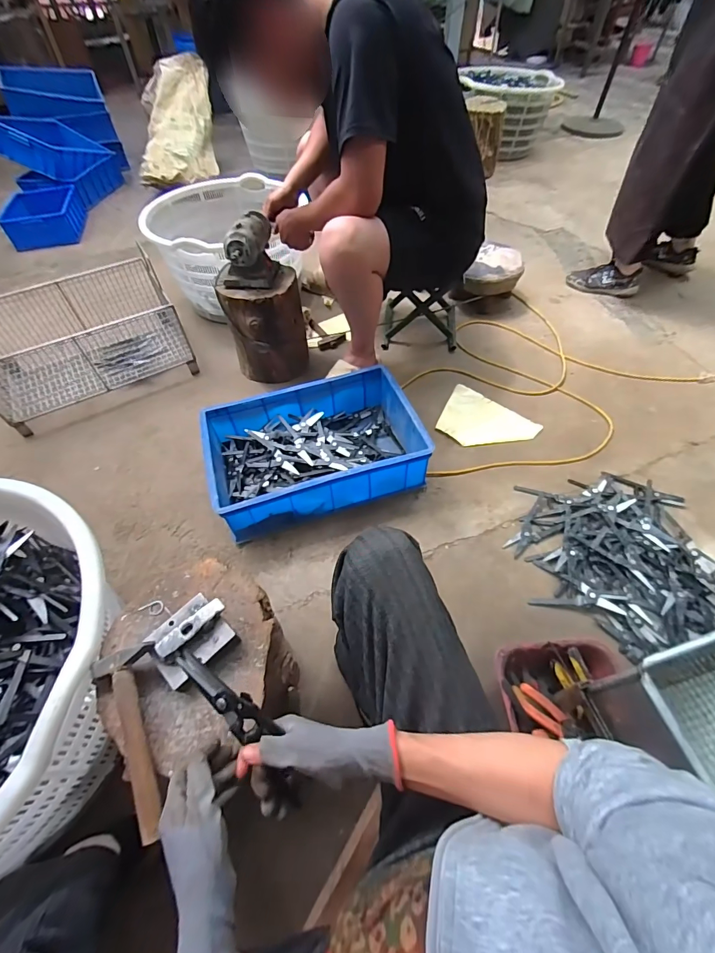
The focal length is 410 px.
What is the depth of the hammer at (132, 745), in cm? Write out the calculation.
Opposite edges: (128, 649), (144, 846)
Real size parallel to the image plane: about 23.7 cm
Size in pixels = sqrt((144 - 128)^2 + (846 - 649)^2) = 198 px
Depth = focal length * real size / size in pixels = 410 * 23.7 / 198 = 49.1 cm
